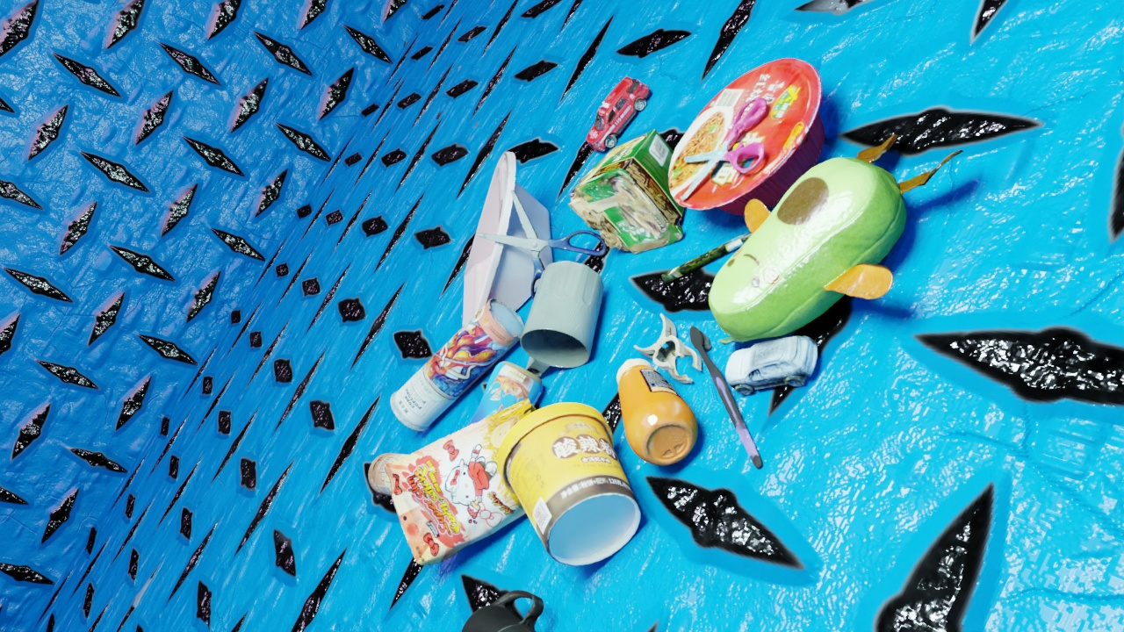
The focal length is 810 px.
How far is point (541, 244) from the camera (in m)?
1.044
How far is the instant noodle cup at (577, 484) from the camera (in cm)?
76.5
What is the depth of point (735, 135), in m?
0.831
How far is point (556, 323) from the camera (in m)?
0.941
